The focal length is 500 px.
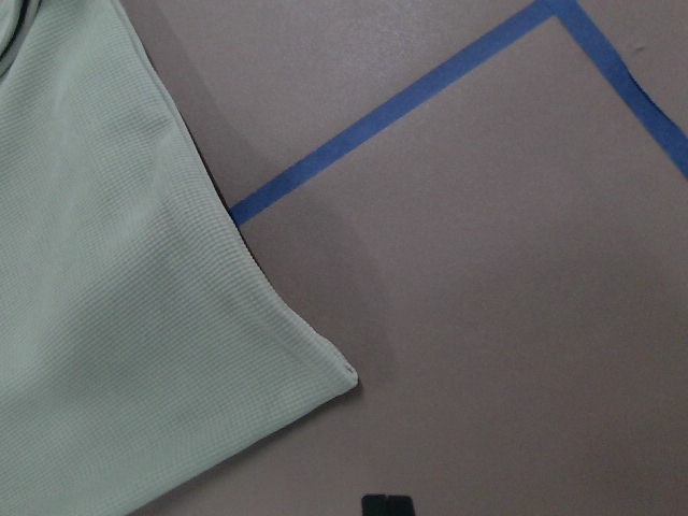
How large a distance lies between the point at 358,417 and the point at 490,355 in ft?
0.197

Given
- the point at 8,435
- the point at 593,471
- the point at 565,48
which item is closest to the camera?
the point at 593,471

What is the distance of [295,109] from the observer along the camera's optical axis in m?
0.231

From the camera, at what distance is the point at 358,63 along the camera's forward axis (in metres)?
0.227

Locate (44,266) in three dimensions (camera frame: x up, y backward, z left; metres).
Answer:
(-0.005, -0.244, 0.148)

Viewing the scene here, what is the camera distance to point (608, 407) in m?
0.187

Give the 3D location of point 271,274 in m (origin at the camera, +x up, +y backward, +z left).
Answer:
(-0.008, -0.224, 0.033)

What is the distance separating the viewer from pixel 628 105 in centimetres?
19.9

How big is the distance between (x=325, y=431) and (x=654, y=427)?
126 millimetres

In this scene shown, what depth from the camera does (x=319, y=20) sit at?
23.4 cm

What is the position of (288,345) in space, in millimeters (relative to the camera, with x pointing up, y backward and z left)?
(-39, -216, 25)

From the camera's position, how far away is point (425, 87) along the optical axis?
0.717 ft

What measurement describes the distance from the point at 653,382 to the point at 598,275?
0.143ft

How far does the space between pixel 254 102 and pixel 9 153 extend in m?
0.140

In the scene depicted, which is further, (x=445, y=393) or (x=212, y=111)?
(x=212, y=111)

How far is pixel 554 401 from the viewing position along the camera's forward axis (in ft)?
0.629

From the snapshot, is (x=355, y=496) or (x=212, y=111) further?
(x=212, y=111)

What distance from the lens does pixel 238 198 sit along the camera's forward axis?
0.763 ft

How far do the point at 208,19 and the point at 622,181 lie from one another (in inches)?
8.12

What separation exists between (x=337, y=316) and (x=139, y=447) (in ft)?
0.358

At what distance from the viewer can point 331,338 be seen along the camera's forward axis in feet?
0.703

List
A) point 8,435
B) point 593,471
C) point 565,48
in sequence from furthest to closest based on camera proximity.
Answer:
1. point 8,435
2. point 565,48
3. point 593,471
